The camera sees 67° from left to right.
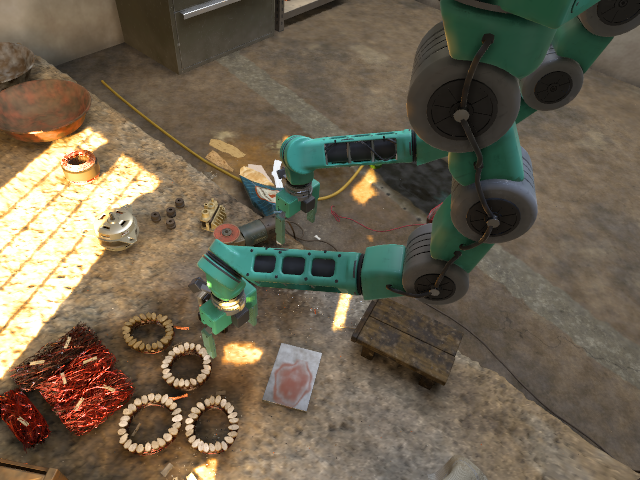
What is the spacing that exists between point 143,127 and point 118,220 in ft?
2.814

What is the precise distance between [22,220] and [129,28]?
4.757 feet

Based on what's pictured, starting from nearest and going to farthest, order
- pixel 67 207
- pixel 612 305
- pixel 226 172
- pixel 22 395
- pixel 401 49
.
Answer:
pixel 22 395
pixel 67 207
pixel 612 305
pixel 226 172
pixel 401 49

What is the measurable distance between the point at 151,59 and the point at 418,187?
61.31 inches

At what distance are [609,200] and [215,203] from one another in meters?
1.612

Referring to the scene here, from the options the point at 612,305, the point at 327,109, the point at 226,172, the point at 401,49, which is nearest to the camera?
the point at 612,305

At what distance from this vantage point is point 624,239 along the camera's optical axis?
1.873 metres

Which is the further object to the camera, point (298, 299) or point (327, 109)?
point (327, 109)

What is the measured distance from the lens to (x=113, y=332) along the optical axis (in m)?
1.261

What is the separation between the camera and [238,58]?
2.594 m

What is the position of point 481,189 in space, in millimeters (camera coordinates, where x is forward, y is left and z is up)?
(579, -192, 60)

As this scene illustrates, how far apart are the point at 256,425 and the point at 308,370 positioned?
18.1 centimetres

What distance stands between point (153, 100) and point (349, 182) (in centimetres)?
103.4

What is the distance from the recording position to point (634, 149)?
7.532ft

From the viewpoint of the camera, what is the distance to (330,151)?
3.532 ft

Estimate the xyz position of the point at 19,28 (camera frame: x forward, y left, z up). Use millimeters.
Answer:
(2193, 1355, 954)

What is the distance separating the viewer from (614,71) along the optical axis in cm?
275.4

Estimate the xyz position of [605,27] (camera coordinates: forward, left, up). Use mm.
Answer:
(794, -466, 347)

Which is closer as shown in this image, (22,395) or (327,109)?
(22,395)

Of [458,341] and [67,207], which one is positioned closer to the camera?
[458,341]

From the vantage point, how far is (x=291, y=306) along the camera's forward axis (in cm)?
135.5

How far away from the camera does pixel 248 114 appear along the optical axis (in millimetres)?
2248

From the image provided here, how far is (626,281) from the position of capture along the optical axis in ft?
5.665
